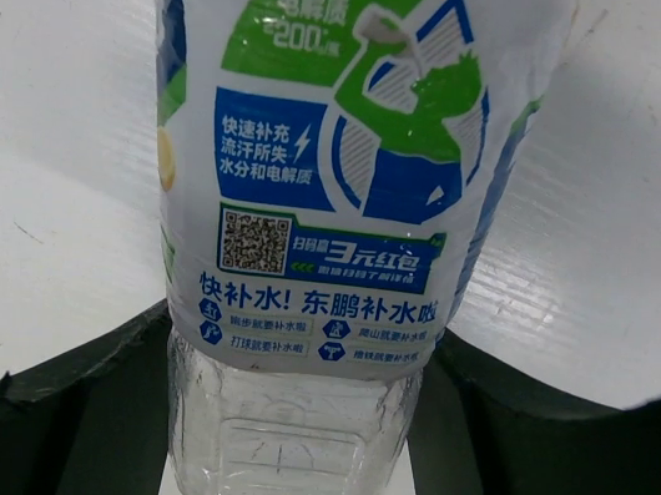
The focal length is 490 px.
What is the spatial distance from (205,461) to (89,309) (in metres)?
0.093

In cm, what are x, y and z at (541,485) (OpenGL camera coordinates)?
(2.6, -2.9, -6.0)

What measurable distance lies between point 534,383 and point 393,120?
51 mm

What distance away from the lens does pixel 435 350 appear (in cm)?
10.3

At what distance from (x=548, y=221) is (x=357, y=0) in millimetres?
109

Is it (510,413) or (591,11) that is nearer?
(510,413)

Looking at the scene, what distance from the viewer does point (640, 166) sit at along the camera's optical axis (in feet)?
0.462

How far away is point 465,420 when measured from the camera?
0.083 meters

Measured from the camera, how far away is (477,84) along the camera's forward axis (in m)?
0.072

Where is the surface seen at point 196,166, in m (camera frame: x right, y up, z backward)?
(-0.021, 0.013, -0.077)

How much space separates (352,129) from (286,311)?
36mm

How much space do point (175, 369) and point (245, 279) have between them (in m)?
0.038

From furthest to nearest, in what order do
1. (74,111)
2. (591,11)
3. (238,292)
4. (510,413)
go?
(74,111)
(591,11)
(238,292)
(510,413)

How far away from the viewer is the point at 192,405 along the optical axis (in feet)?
0.360

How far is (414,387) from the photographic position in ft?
0.353

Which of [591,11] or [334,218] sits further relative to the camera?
[591,11]

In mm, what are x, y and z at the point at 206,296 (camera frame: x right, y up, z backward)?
(-23, -9, -89)

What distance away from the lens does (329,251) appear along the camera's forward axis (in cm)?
8.4

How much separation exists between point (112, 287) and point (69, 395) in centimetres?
11.0

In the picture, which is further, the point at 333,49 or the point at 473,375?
the point at 473,375

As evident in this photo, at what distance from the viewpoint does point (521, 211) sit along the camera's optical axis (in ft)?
0.492

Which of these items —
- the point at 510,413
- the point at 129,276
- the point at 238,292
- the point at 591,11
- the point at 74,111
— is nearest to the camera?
the point at 510,413

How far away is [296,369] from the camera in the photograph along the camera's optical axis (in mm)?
98
